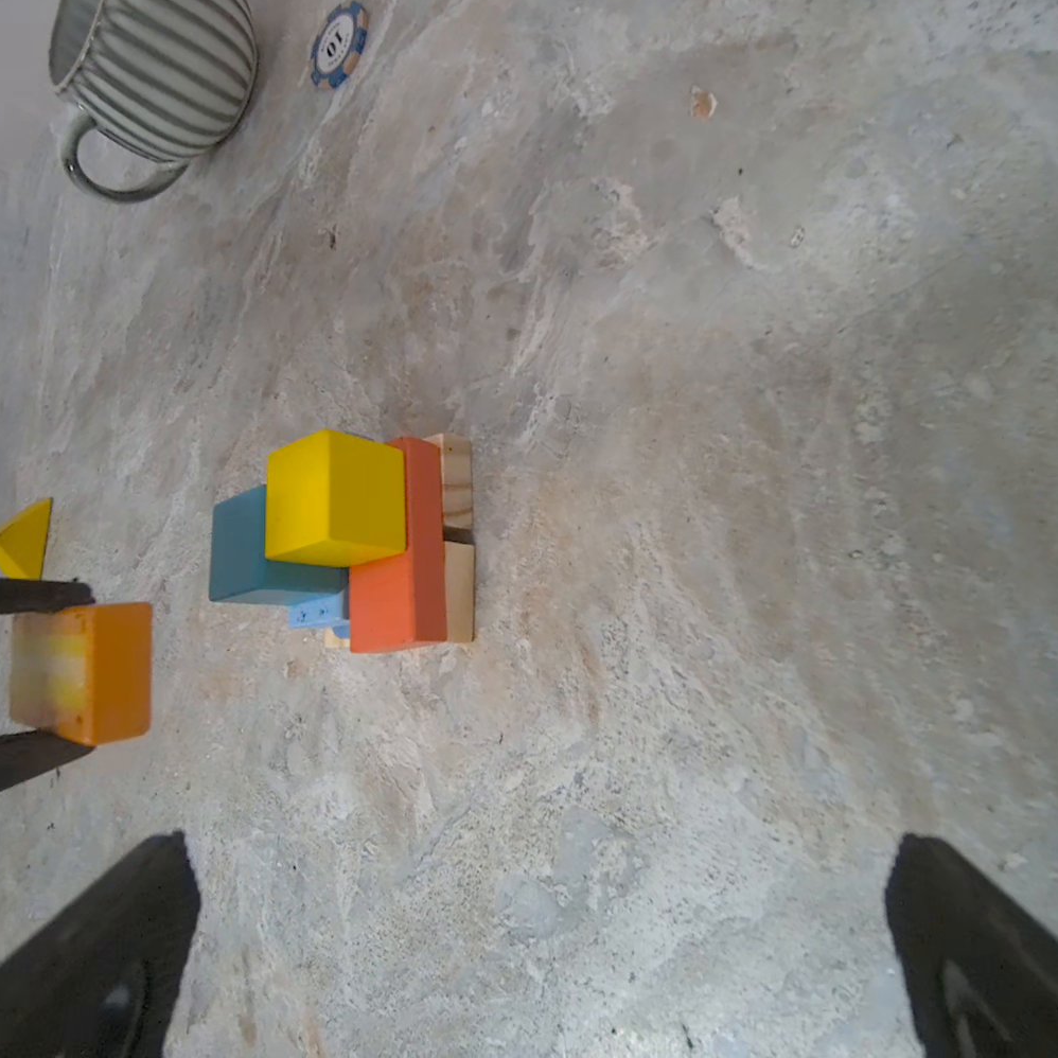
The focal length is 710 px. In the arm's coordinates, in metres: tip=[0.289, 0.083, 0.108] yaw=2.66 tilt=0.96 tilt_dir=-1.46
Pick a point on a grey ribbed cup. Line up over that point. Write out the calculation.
Grey ribbed cup: pixel (155, 38)
Spot straight below the gripper: (782, 795)
Error right in the image ≈ -0.243 m
Error up in the image ≈ 0.303 m
Image right, in the arm's axes = (cos(yaw), sin(yaw)) = (cos(2.66), sin(2.66)) = (-0.886, 0.463)
Image up, in the arm's axes = (-sin(yaw), cos(yaw)) = (-0.463, -0.886)
Move = error right × image right + error up × image up = -0.243 × (-0.886, 0.463) + 0.303 × (-0.463, -0.886) = (0.075, -0.381) m
Goal = tip + move = (0.289, 0.083) + (0.075, -0.381) = (0.364, -0.298) m
Distance to move = √(0.075² + (-0.381)²) = 0.388 m
Lined up already (within 0.02 m)? 0.388 ≥ 0.02, so no
